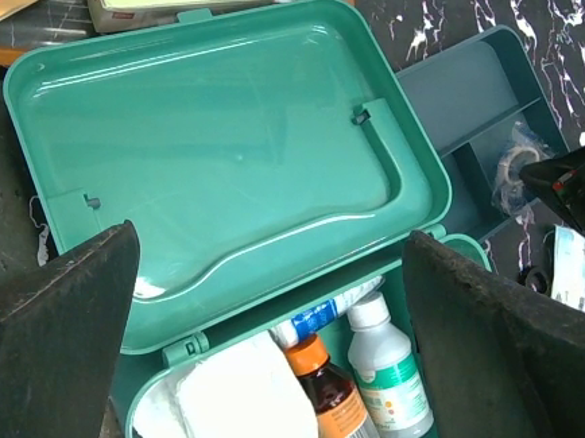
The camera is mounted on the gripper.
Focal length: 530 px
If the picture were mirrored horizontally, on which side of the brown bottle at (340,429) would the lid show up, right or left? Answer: right
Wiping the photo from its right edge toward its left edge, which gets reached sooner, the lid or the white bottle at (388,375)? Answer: the white bottle
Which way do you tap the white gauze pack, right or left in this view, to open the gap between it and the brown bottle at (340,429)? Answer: left
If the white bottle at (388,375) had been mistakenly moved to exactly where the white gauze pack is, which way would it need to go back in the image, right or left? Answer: right
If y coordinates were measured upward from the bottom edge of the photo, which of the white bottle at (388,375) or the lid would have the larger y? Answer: the lid
